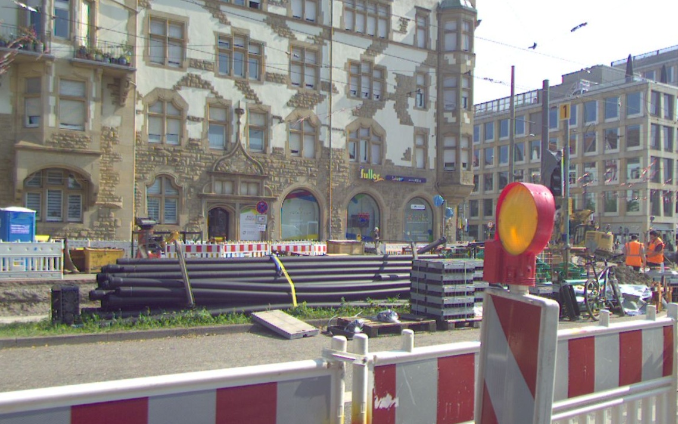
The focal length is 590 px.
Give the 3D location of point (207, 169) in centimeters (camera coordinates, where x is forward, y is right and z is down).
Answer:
(2898, -662, -202)

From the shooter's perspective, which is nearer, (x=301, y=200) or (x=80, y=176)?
(x=80, y=176)

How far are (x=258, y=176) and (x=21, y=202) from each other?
1292cm

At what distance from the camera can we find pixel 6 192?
932 inches

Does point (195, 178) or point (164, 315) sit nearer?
point (164, 315)

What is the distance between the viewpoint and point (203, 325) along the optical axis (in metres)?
7.61

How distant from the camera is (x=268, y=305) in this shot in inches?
327

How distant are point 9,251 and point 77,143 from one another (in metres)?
10.9

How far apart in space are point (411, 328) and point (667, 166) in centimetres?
7645

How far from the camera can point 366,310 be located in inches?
335

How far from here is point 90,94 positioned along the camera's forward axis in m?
24.8

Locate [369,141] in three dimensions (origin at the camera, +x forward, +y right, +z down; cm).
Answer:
(3505, 177, -402)

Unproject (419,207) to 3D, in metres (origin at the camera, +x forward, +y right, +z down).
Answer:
(37.83, 5.07, -0.30)

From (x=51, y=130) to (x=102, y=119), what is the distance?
2.60m

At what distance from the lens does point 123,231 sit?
26.4 m

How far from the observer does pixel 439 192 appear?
37639mm

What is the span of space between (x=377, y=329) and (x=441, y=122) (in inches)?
1220

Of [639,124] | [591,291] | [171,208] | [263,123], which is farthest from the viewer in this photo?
[639,124]

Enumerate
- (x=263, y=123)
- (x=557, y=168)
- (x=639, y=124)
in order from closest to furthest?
(x=557, y=168) < (x=263, y=123) < (x=639, y=124)

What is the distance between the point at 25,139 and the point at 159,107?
257 inches

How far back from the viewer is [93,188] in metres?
24.9

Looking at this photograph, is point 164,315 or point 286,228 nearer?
point 164,315

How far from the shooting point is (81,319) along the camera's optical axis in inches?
281
